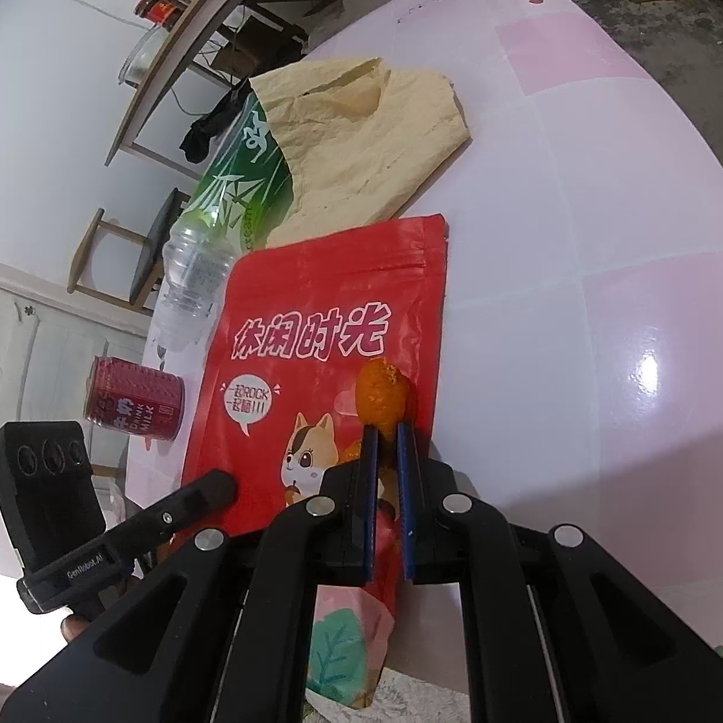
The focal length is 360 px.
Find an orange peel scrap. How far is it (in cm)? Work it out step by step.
Location: (382, 398)
Opposite edges: (362, 425), (400, 371)
Size in the image = sqrt((400 - 362)^2 + (425 - 371)^2) = 66 px
True size ≈ 2.3 cm
Distance = focal length * true size / size in the image = 360 * 2.3 / 66 = 12.5 cm
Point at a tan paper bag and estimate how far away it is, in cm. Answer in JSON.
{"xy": [377, 136], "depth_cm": 19.0}
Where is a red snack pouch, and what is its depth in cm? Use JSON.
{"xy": [329, 325], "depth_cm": 15.9}
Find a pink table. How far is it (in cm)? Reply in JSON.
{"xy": [593, 266], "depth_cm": 10.3}
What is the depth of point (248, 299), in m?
0.195
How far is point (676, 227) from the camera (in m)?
0.085
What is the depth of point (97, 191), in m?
1.056
